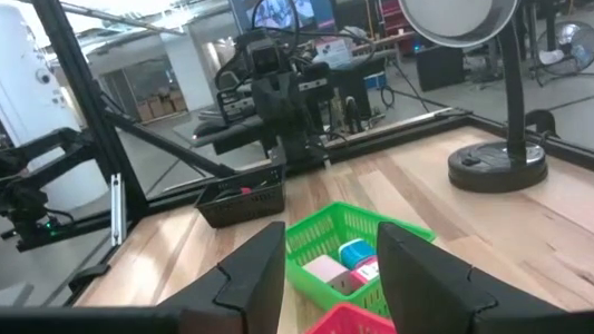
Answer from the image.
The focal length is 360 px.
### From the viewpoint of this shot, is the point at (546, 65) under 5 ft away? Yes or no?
No

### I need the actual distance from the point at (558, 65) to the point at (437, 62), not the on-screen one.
Around 3.5 ft

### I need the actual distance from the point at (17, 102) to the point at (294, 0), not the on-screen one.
Around 11.4 ft

